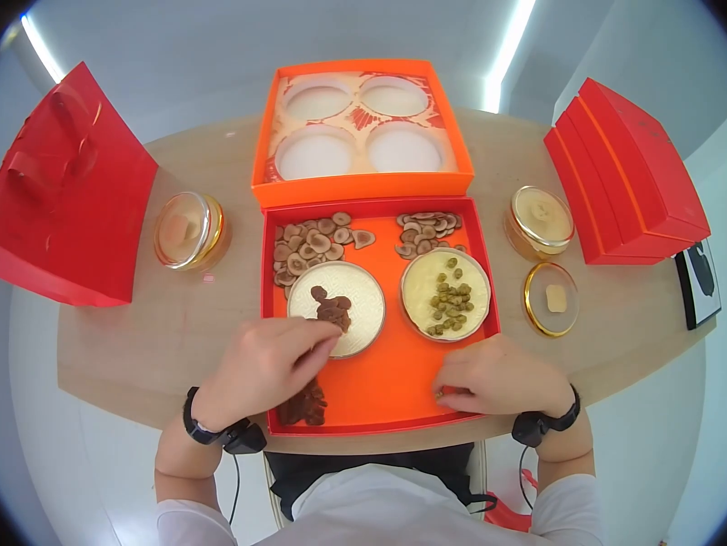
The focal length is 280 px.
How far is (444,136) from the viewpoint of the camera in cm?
39.3

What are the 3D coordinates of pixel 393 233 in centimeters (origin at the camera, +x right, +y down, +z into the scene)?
(4.2, -5.6, 39.1)

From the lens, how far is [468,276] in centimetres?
34.3

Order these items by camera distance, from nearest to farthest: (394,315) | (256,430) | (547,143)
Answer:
(256,430), (394,315), (547,143)

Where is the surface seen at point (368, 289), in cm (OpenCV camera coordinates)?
(0.6, 2.0, 33.5)

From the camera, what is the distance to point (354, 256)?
1.254 ft

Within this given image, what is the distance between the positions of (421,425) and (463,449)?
29.3cm

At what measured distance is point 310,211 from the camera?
0.38 meters

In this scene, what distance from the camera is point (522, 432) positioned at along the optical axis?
24.8cm

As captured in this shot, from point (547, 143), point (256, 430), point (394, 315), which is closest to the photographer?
point (256, 430)

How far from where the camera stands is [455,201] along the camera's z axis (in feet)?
1.24

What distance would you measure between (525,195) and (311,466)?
58.9 centimetres

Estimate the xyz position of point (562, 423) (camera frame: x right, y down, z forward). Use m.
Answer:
(0.233, 0.178, 0.232)

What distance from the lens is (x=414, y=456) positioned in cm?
42.4

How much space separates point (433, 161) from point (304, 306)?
27.7 centimetres

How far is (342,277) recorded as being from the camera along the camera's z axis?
0.34 m

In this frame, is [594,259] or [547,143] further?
[547,143]

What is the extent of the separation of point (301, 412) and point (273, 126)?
0.42 metres

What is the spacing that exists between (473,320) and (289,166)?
1.096 ft

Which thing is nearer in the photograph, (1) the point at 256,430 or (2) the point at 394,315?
(1) the point at 256,430

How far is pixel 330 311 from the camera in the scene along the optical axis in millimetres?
325

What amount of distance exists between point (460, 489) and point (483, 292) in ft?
1.45
